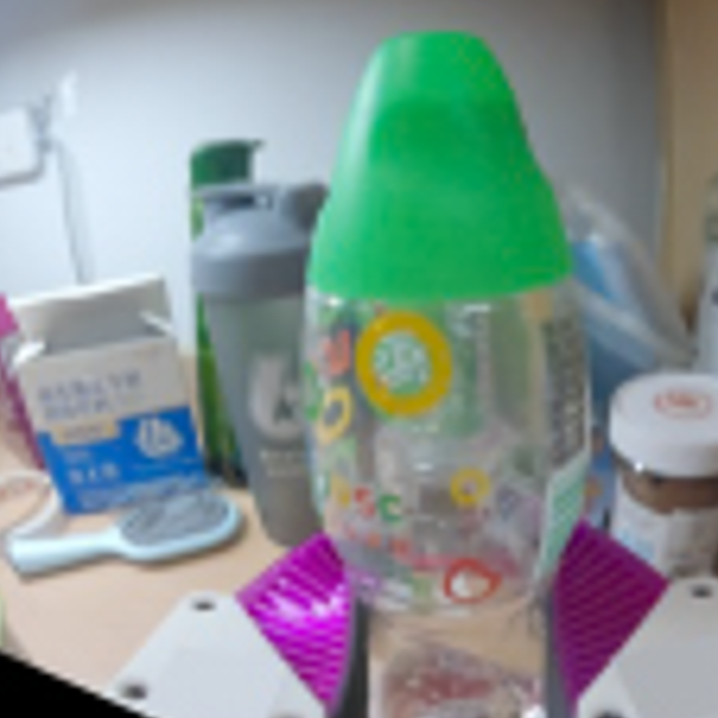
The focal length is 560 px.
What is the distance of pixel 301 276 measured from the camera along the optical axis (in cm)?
27.2

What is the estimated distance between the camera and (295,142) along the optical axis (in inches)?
20.95

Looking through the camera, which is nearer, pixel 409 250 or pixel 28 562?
pixel 409 250

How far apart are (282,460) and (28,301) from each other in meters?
0.20

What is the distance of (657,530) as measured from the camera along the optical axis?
0.24 m

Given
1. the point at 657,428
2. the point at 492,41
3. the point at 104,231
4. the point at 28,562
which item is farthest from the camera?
the point at 104,231

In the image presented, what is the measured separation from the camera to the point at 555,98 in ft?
1.67

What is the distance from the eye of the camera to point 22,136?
0.50 m

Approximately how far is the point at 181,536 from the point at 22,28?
584 millimetres

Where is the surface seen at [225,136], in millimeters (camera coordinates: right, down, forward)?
(-144, -221, 528)

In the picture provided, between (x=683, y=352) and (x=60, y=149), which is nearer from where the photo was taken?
(x=683, y=352)

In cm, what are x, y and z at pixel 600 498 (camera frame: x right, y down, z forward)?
(15.1, 9.4, 32.8)

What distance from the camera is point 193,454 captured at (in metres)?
0.39

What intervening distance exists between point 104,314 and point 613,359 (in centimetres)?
34.7

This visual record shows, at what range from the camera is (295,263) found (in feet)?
0.88

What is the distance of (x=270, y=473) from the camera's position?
0.32m

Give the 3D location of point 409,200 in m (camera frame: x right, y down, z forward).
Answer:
(0.008, -0.025, 0.085)

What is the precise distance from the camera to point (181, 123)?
0.52 meters

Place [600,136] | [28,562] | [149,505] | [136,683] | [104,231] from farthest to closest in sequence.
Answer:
[104,231] > [600,136] > [149,505] > [28,562] > [136,683]

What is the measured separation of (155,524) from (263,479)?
0.10m

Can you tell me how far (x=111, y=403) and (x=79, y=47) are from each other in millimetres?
413

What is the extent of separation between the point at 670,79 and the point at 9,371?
2.048 ft

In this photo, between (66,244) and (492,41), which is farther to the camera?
(66,244)
